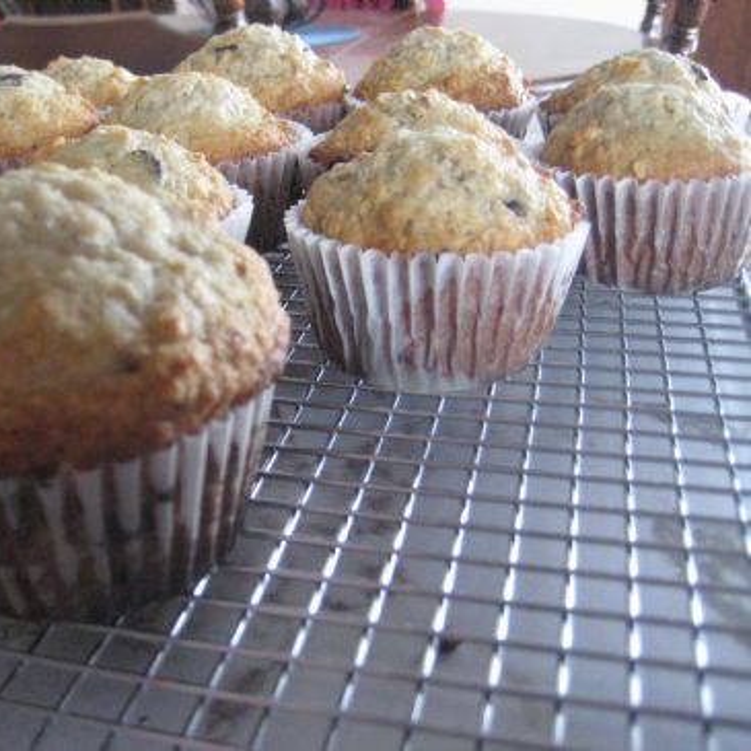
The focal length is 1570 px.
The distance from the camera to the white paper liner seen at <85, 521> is 0.251 m.
